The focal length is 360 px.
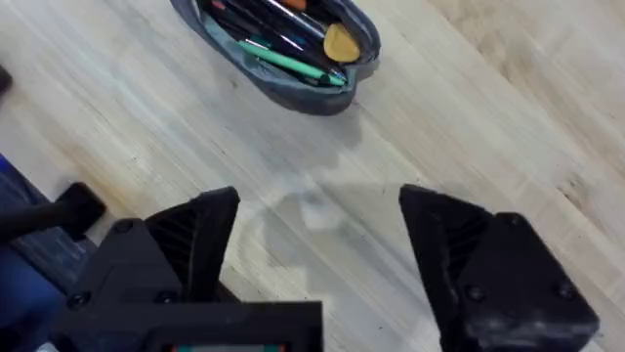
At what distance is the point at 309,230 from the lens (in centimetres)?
39.6

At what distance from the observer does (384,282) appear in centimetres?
39.6

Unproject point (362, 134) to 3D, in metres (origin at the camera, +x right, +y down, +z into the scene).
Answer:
(0.050, -0.040, 0.392)

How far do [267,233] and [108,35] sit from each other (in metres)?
0.279

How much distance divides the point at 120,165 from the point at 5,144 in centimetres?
13.1

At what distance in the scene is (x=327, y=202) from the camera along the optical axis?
0.394 metres

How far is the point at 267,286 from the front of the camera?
39.8 cm

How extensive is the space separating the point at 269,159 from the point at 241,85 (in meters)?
0.087

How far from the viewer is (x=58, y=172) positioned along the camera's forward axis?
15.65 inches

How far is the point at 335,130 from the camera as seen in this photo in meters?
0.392

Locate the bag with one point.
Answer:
(284, 97)

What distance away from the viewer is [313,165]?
1.291 feet

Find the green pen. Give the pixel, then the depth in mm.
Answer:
[294,66], 359 mm

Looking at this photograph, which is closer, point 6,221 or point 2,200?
point 6,221

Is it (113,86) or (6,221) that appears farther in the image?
(113,86)

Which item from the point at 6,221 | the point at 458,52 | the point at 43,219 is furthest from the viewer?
the point at 458,52

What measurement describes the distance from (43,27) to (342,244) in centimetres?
40.8

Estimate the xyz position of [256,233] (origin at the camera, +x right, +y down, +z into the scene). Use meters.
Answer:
(-0.067, 0.069, 0.397)

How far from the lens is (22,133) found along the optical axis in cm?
39.7
